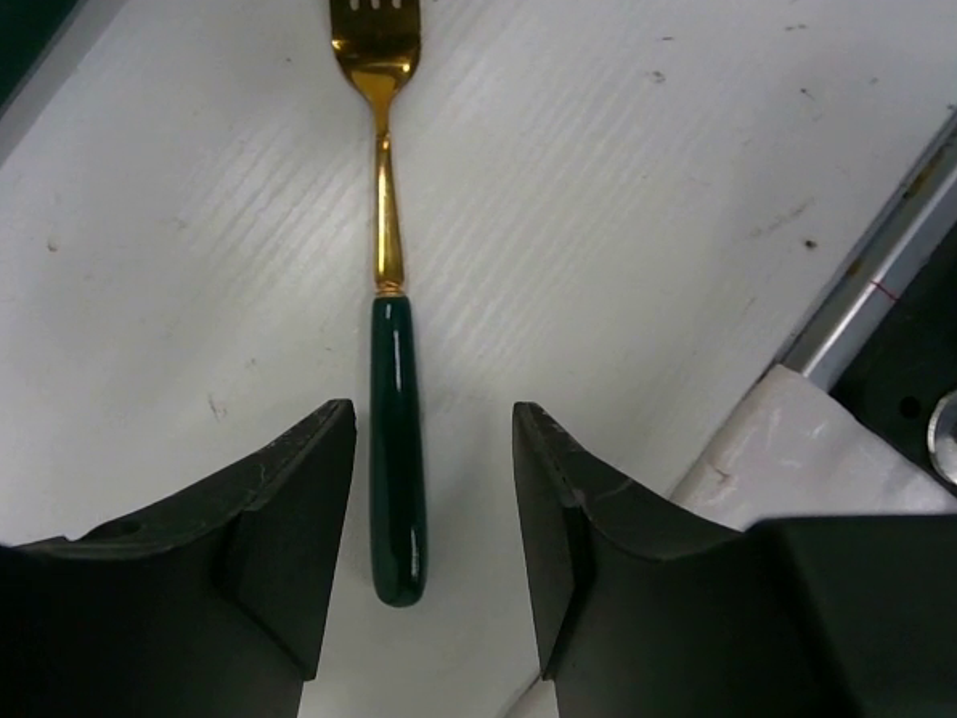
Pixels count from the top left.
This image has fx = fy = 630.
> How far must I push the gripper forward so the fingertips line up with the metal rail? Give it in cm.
Close to 4.4 centimetres.
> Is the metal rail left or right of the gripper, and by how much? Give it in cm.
For the metal rail: 12.3 centimetres right.
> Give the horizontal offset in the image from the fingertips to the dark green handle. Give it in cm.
From here, 1.1 centimetres left.
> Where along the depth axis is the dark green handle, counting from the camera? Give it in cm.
I'd estimate 15.6 centimetres.
